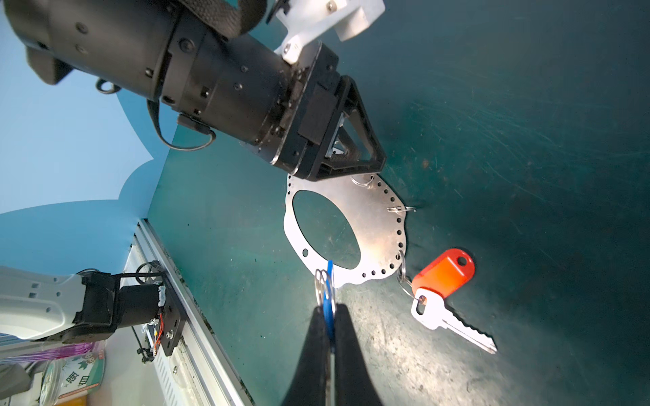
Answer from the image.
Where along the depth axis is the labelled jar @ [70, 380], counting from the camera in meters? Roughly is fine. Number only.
0.51
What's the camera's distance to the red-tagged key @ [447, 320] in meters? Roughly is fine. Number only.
0.16
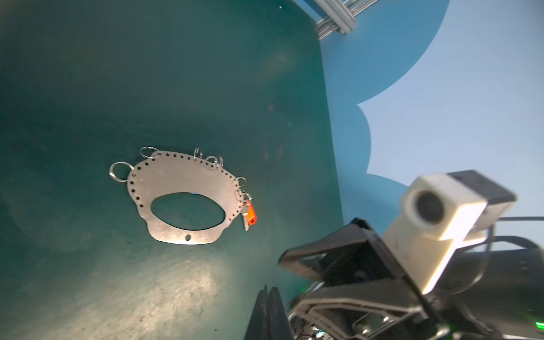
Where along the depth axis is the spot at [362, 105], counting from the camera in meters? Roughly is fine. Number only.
0.59
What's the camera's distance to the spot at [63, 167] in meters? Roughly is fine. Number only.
0.19
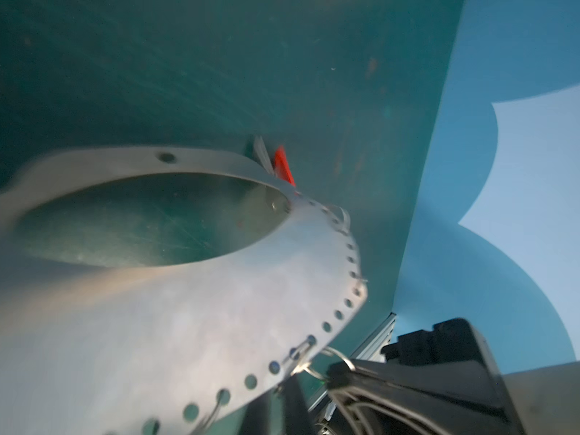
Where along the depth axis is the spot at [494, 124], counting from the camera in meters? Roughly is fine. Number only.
0.48
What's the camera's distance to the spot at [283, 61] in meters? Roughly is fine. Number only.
0.18
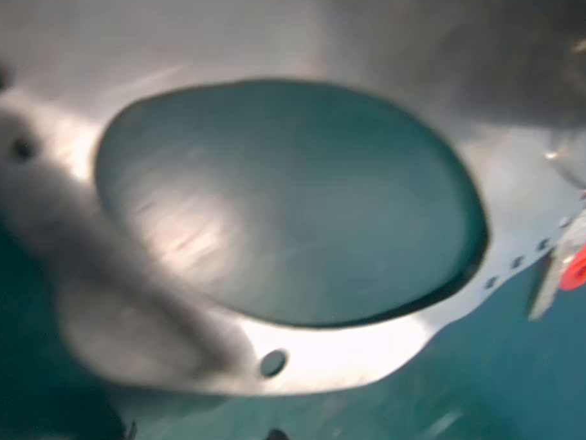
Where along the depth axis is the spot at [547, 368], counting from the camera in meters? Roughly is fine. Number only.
0.21
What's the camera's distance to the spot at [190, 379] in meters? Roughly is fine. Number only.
0.09
